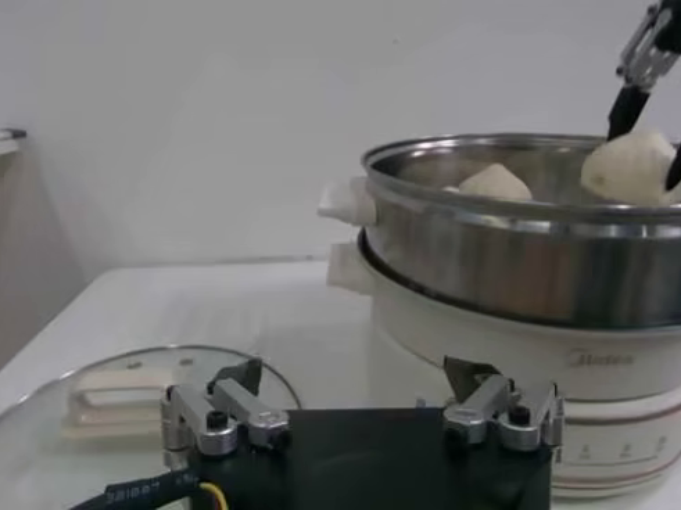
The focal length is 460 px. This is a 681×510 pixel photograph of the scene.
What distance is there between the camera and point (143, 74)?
26.11 inches

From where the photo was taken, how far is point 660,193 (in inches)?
13.75

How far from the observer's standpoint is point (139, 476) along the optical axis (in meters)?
0.366

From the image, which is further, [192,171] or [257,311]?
[192,171]

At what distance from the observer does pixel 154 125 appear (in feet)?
2.263

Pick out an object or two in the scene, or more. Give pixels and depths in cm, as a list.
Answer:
- steamer [548, 265]: 26.7 cm

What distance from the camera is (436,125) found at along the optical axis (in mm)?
702

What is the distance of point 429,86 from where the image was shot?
68.2 cm

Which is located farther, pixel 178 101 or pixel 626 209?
pixel 178 101

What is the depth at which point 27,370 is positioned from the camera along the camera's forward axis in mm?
499

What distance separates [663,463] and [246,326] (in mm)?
441

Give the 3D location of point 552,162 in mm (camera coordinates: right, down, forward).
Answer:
(225, -98, 493)

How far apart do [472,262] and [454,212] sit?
0.108ft

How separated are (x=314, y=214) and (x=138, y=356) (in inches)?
13.89

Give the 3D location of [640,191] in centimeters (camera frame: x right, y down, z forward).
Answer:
(22.8, -4.8, 35.4)

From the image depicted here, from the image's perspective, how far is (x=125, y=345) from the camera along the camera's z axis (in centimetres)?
54.5

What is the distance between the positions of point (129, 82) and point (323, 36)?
0.293 m

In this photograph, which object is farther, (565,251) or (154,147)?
(154,147)
